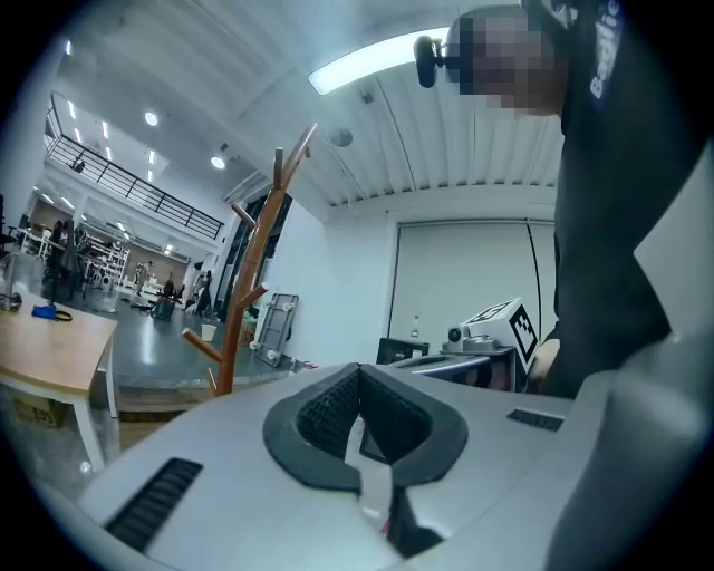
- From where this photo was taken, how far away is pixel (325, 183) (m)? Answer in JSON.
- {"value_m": 2.2}
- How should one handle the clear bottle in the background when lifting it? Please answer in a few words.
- Grip its body gently, keeping it upright.
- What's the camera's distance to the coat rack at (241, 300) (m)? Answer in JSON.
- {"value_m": 0.3}
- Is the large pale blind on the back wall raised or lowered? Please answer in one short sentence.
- The blind is lowered.
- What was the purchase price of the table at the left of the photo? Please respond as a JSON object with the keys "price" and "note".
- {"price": null, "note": "The purchase price cannot be determined from the photo."}
